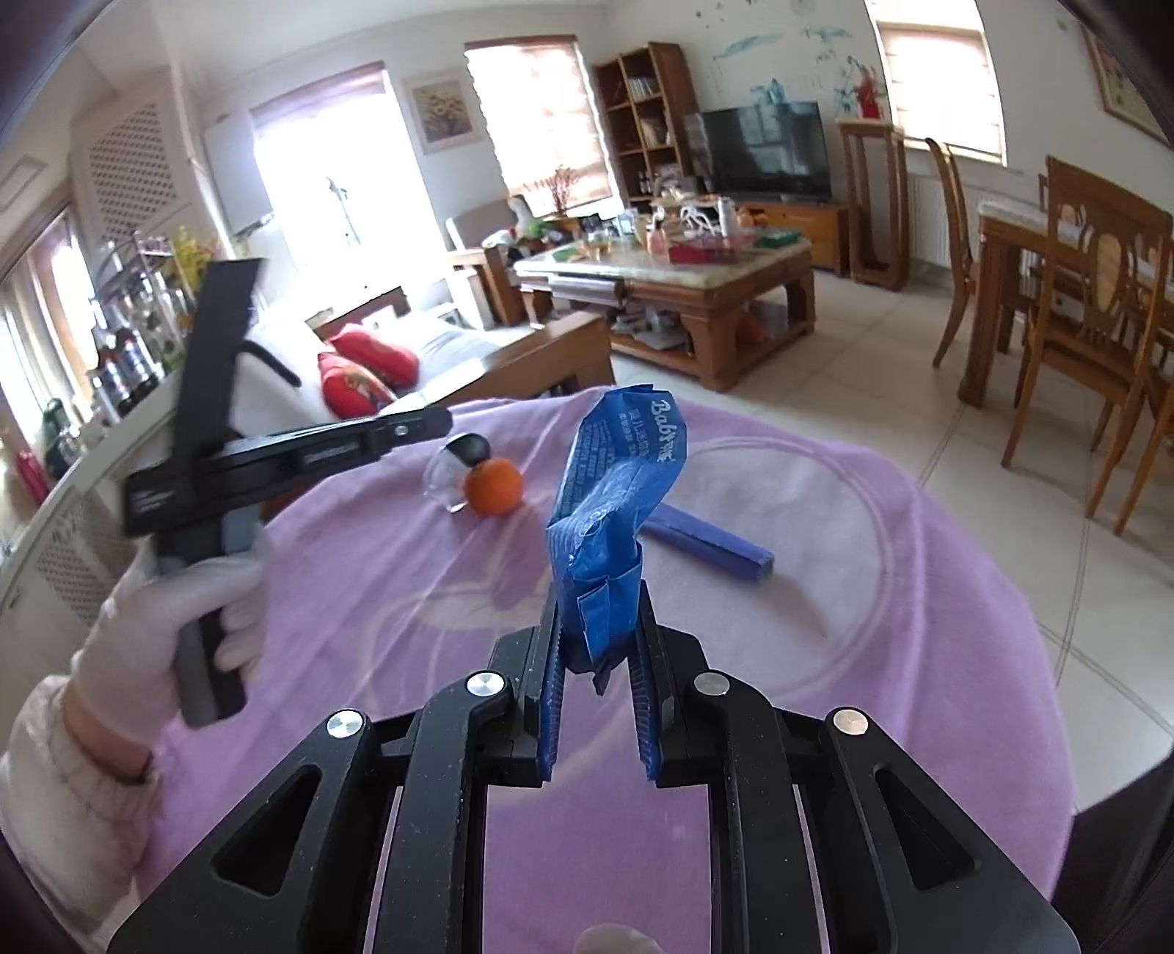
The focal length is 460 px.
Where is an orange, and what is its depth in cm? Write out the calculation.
Position in the image: (495, 481)
Endpoints: (468, 500), (520, 474)
Apparent size = sqrt((520 - 468)^2 + (500 - 474)^2) = 58 px
Real size ≈ 3.7 cm
Distance = focal length * real size / apparent size = 460 * 3.7 / 58 = 29.3 cm
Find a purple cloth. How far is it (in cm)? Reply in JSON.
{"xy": [882, 610], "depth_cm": 17.0}
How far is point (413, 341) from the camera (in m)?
2.04
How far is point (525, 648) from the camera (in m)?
0.09
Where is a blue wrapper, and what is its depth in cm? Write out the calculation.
Position in the image: (625, 459)
Endpoints: (565, 664), (647, 385)
Apparent size = sqrt((647 - 565)^2 + (664 - 385)^2) = 291 px
Real size ≈ 7.1 cm
Distance = focal length * real size / apparent size = 460 * 7.1 / 291 = 11.2 cm
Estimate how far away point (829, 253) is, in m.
2.43
